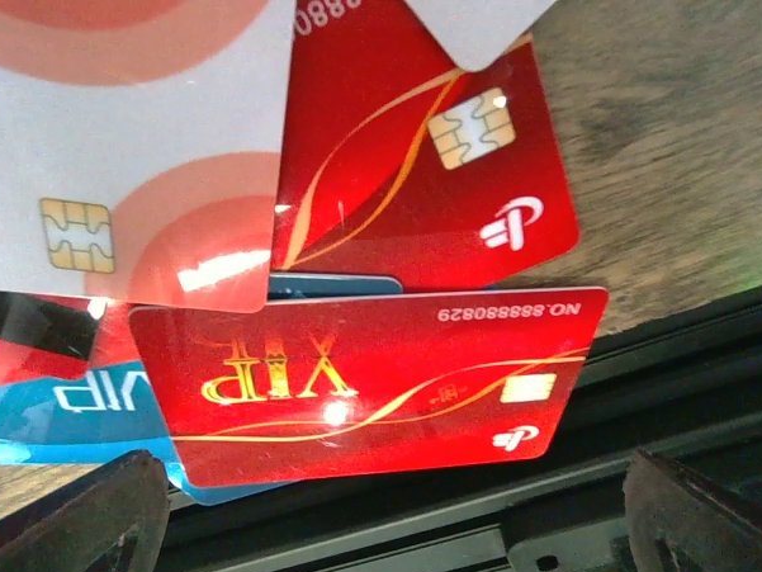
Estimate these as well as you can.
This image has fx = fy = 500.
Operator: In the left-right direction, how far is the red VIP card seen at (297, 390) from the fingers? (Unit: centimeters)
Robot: Left 2.0 centimeters
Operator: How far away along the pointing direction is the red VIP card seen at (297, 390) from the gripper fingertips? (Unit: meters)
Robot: About 0.010 meters
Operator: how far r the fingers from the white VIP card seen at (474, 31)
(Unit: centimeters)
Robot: About 7.7 centimeters
